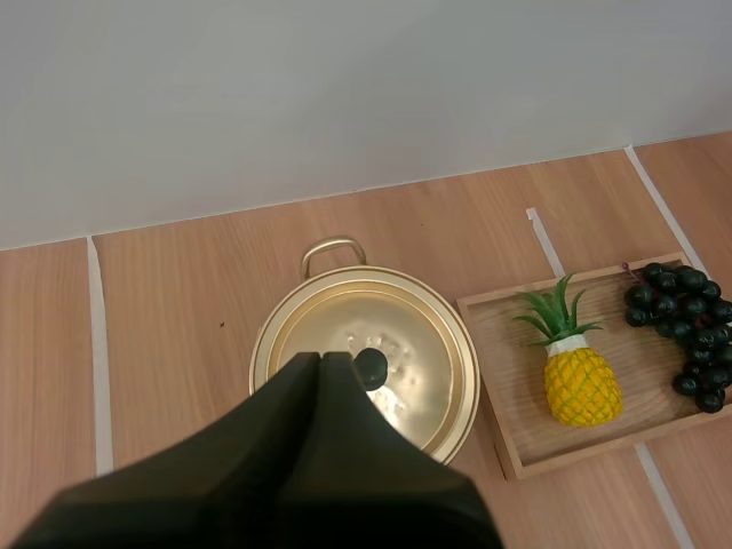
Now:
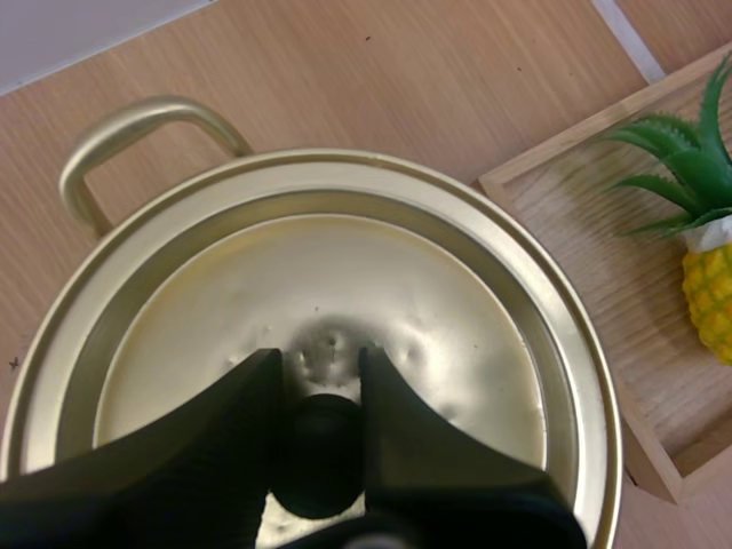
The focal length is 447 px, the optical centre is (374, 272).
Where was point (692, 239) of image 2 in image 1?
[548, 351]
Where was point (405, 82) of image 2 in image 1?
[434, 248]
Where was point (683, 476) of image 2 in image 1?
[523, 466]
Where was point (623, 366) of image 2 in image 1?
[509, 411]
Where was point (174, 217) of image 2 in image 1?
[334, 277]
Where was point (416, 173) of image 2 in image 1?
[424, 285]
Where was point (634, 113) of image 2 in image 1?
[539, 289]
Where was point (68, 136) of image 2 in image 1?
[274, 233]
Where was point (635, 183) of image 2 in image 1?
[526, 319]
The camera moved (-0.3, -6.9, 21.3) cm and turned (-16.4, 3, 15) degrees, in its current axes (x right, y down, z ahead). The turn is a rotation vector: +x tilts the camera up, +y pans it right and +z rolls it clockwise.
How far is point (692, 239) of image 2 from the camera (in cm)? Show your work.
Match in image 1: (548, 351)
Lens distortion: small
Without the rotation = (548, 351) rotated by (16.4, -3, -15) degrees = (520, 179)
Disparity in x = 520 - 692 = -172 px
Pixels from centre = 520 - 374 = 146 px
Depth = (focal length * move right - pixels from centre * move ahead) / disparity = (447 * (-0.3) - 146 * 21.3) / (-172) = (-134.1 - 3109.8) / (-172) = -3243.9 / (-172) = 18.9 cm
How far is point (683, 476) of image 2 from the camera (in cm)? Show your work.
Match in image 1: (523, 466)
Lens distortion: small
Without the rotation = (523, 466) rotated by (16.4, -3, -15) degrees = (514, 289)
Disparity in y = 289 - 476 = -187 px
Pixels from centre = 289 - 272 = 17 px
Depth = (focal length * move down - pixels from centre * move ahead) / disparity = (447 * (-6.9) - 17 * 21.3) / (-187) = (-3084.3 - 362.1) / (-187) = -3446.4 / (-187) = 18.4 cm
